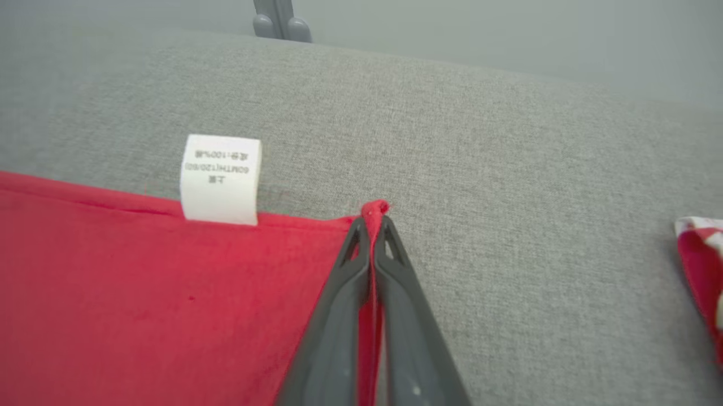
At what distance from the camera does the white care label seen at x=220, y=178 appear (cm)?
Answer:
roughly 10.1cm
Which object has the greater depth, the point at x=177, y=144 or the point at x=101, y=280?
Answer:
the point at x=177, y=144
For the point at x=120, y=35 and the point at x=104, y=75, how much farther from the camera is the first (cm)?
Answer:
roughly 3.9cm
What depth would a depth sensor at the camera report for the point at x=181, y=385 (cm)?
Answer:
roughly 9.3cm
Of the two, the point at x=483, y=92 and the point at x=278, y=194, which one is farther back?
Answer:
the point at x=483, y=92
